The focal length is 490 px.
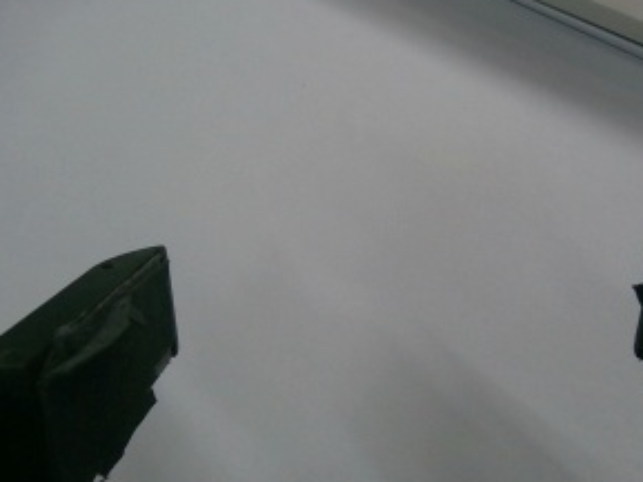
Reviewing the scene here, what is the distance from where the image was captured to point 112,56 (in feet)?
0.818

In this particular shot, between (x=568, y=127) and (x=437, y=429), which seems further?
(x=568, y=127)

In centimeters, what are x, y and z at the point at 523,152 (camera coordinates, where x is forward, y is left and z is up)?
(18.5, -8.1, 3.5)

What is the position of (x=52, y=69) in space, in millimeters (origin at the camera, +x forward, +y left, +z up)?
(247, 131, 84)

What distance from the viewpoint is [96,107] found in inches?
8.94

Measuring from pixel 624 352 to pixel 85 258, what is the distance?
181 mm

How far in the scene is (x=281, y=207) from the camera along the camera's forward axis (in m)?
0.183

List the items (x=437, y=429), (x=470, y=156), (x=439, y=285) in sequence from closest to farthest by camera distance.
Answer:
(x=437, y=429) → (x=439, y=285) → (x=470, y=156)

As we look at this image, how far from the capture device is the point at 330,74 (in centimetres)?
22.5

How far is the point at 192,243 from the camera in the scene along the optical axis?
0.586ft

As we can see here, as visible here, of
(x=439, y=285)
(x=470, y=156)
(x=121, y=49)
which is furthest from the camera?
(x=121, y=49)

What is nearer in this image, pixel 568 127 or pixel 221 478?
pixel 221 478

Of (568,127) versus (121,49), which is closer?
(568,127)

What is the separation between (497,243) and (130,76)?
0.615ft

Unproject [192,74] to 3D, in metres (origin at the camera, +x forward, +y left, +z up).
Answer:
(0.235, 0.061, 0.080)

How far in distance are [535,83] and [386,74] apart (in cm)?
6.7

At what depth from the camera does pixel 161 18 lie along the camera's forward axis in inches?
10.44

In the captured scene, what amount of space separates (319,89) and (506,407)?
0.154 metres

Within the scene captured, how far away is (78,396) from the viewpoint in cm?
6.5

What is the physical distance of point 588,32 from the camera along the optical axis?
21.8 centimetres

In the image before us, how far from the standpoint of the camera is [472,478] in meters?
0.125

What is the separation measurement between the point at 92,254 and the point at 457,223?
131 mm

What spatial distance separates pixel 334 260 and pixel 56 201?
11.4 centimetres
